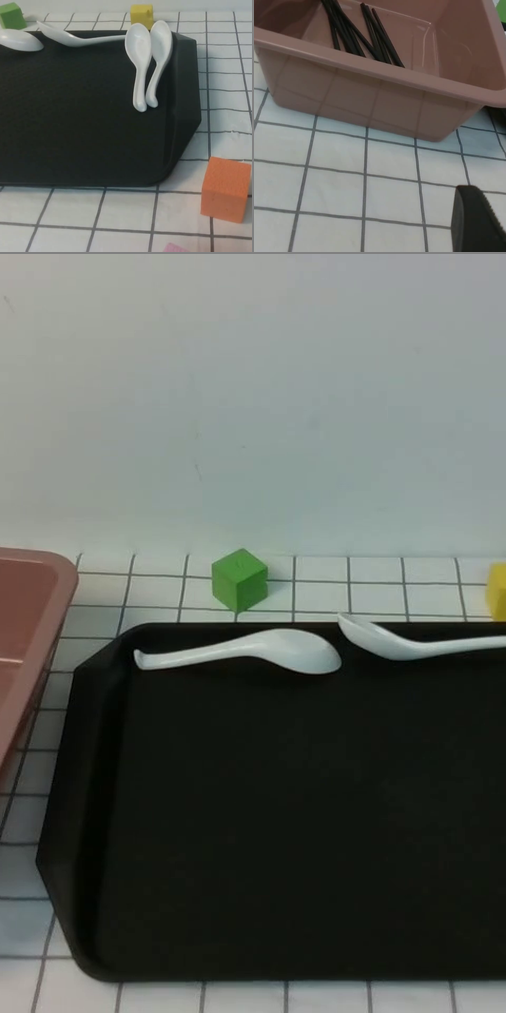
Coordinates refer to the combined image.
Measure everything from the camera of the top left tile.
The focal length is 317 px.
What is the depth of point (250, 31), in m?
0.490
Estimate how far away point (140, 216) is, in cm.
26.3
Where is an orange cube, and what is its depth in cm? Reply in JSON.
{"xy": [226, 188], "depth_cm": 23.4}
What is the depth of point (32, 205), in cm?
27.6
